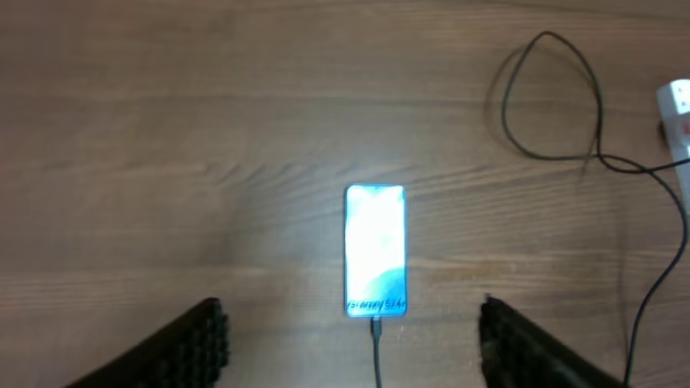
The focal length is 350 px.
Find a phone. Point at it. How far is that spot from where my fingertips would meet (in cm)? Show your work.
Where the fingertips would meet: at (342, 318), depth ≈ 9.5 cm
Phone: at (374, 201), depth ≈ 43.6 cm
Forward = object depth - fingertip depth = 43.6 - 9.5 = 34.1 cm
Right of the fingertips ≈ 3.7 cm
Down from the fingertips ≈ -2.6 cm
Straight-line distance = √(forward² + right² + down²) = √(34.1² + 3.7² + (-2.6)²) = 34.4 cm
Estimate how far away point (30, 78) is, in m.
0.40
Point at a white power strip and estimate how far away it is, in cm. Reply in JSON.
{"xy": [672, 93], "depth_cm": 53.4}
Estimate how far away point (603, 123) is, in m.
0.53
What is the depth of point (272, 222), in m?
0.42
